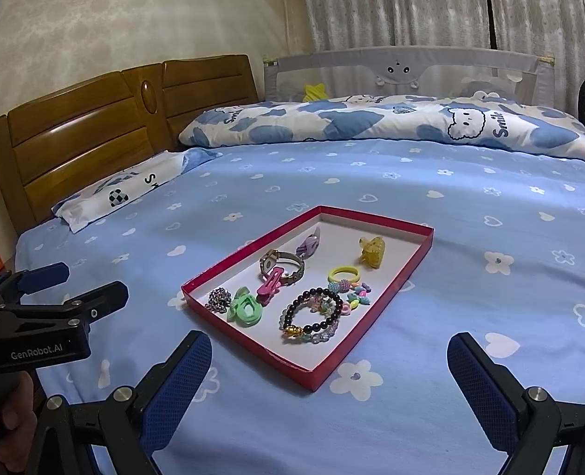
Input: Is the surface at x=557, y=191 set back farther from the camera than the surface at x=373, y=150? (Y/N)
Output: N
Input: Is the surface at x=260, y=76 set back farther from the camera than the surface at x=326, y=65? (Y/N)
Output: Y
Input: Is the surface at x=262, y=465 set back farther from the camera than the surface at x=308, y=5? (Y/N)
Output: N
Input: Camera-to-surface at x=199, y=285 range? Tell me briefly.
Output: It's 14.0 in away.
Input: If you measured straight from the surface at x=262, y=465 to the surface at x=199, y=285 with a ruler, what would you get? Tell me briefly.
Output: Estimated: 9.6 in.
